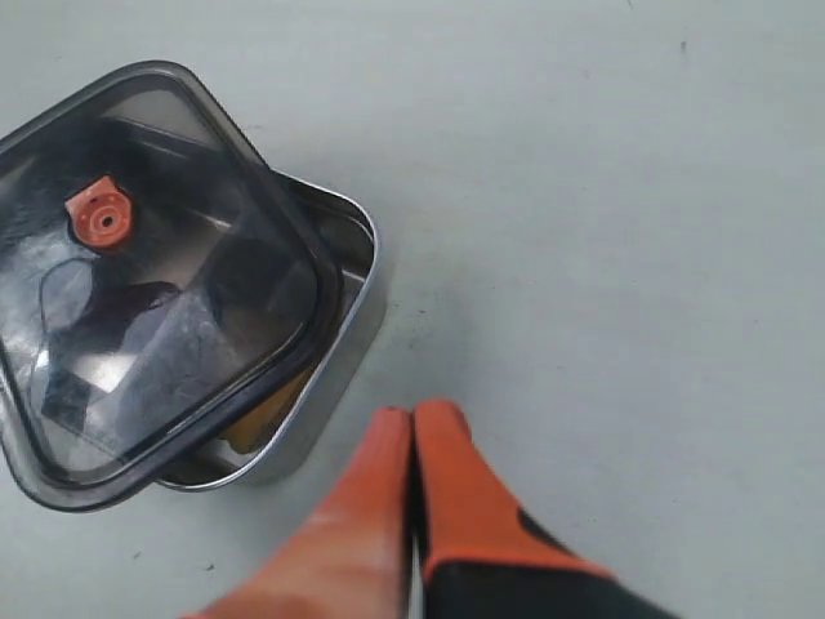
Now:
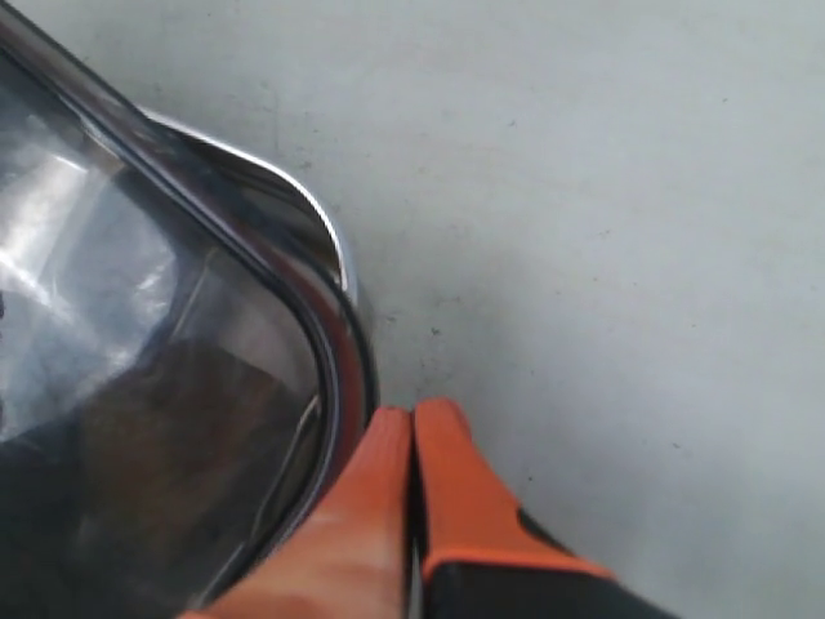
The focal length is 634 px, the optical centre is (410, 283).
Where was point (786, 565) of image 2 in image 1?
[620, 429]
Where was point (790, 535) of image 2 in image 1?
[621, 412]
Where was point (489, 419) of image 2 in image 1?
[450, 357]
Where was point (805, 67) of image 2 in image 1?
[624, 175]
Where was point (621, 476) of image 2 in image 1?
[526, 384]
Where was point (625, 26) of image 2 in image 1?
[530, 157]
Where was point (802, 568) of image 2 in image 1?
[628, 430]
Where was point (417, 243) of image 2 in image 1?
[412, 265]
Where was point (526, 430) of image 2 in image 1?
[472, 362]
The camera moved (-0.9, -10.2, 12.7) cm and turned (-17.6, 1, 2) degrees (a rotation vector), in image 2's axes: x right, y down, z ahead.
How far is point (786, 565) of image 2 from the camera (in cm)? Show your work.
Match in image 1: (620, 429)
Lens distortion: small
Corrected for the turn = (620, 429) rotated by (17.6, -1, -2) degrees = (605, 224)
Parallax in y = 224 − 565 = -341 px
Pixels from centre = 224 − 283 = -59 px
Depth = (focal length × move down − pixels from centre × move ahead) / parallax = (634 × (-10.2) − (-59) × 12.7) / (-341) = (-6466.8 − (-749.3)) / (-341) = -5717.5 / (-341) = 16.8 cm
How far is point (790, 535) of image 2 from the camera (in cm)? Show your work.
Match in image 1: (621, 412)
Lens distortion: small
Corrected for the turn = (621, 412) rotated by (17.6, -1, -2) degrees = (607, 208)
Parallax in y = 208 − 535 = -327 px
Pixels from centre = 208 − 283 = -75 px
Depth = (focal length × move down − pixels from centre × move ahead) / parallax = (634 × (-10.2) − (-75) × 12.7) / (-327) = (-6466.8 − (-952.5)) / (-327) = -5514.3 / (-327) = 16.9 cm
